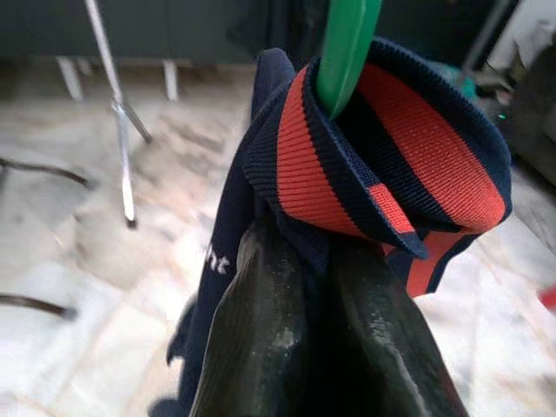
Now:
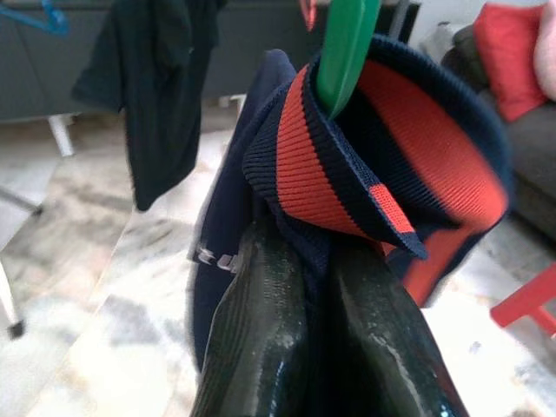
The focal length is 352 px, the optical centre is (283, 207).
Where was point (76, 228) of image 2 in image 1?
[177, 158]
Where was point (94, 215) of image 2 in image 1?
[191, 149]
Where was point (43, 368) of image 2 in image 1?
[150, 254]
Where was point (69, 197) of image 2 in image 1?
[172, 133]
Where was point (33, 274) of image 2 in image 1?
[142, 186]
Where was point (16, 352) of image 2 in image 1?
[132, 238]
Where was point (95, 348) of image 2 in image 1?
[189, 249]
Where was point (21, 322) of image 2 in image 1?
[135, 218]
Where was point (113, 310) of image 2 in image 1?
[204, 224]
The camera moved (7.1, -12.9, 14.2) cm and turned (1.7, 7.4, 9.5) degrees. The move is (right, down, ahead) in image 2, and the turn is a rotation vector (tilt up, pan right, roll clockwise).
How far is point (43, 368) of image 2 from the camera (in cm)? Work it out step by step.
Same point in image 1: (150, 254)
Lens distortion: small
Without the rotation = (150, 254) rotated by (-1.7, -7.4, -9.5) degrees = (106, 294)
Disparity in y = 294 − 368 = -74 px
Pixels from centre = 294 − 207 = 87 px
Depth = (focal length × move down − pixels from centre × move ahead) ÷ disparity = (352 × (-12.9) − 87 × 14.2) ÷ (-74) = (-4540.8 − 1235.4) ÷ (-74) = -5776.2 ÷ (-74) = 78.1 cm
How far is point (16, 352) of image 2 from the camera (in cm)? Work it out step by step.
Same point in image 1: (132, 238)
Lens distortion: small
Without the rotation = (132, 238) rotated by (-1.7, -7.4, -9.5) degrees = (83, 281)
Disparity in y = 281 − 352 = -71 px
Pixels from centre = 281 − 207 = 74 px
Depth = (focal length × move down − pixels from centre × move ahead) ÷ disparity = (352 × (-12.9) − 74 × 14.2) ÷ (-71) = (-4540.8 − 1050.8) ÷ (-71) = -5591.6 ÷ (-71) = 78.8 cm
